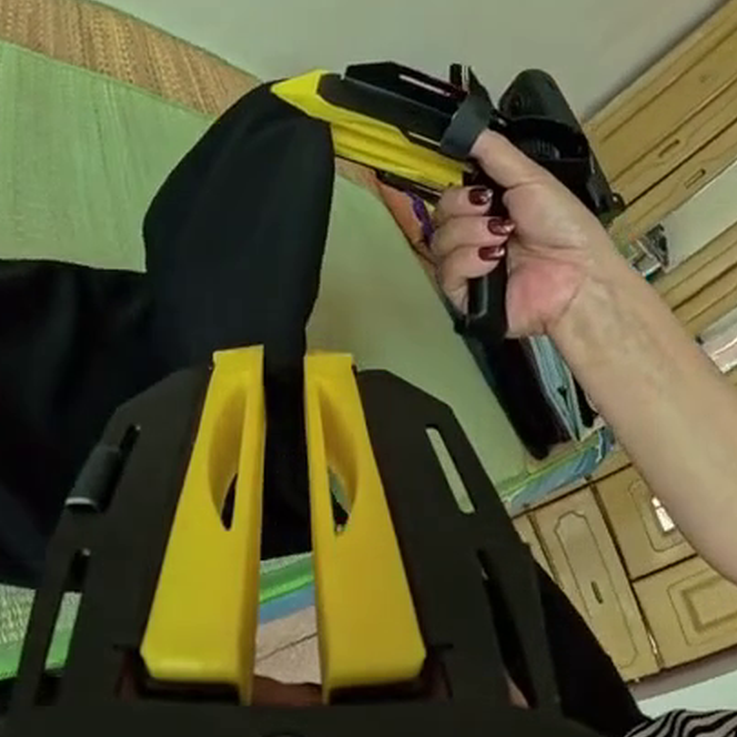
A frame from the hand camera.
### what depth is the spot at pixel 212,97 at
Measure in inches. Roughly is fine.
39

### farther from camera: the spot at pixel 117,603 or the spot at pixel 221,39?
spot at pixel 221,39

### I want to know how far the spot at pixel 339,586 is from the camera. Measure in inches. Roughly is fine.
3

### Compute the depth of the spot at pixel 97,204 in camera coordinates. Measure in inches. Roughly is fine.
24

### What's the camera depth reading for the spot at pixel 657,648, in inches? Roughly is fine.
73

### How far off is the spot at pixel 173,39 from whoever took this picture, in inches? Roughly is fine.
41

